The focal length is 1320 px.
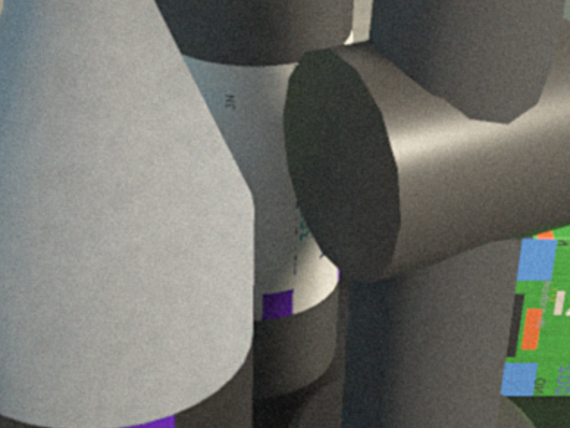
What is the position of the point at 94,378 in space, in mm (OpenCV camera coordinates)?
(-42, 36, 294)

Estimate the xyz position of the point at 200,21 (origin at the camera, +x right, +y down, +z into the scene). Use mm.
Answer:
(-29, -67, 463)

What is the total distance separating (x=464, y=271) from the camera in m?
0.404

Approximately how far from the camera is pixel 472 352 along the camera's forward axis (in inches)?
16.63

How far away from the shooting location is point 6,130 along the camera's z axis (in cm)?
28.1

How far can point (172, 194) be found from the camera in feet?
0.941

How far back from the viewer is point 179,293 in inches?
11.44

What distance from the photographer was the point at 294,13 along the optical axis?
0.460m

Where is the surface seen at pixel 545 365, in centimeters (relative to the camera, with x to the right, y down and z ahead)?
(10.8, 6.2, 54.1)

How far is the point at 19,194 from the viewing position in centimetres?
28.1

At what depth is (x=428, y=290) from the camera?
0.408 meters

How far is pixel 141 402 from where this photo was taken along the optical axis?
30.0 centimetres
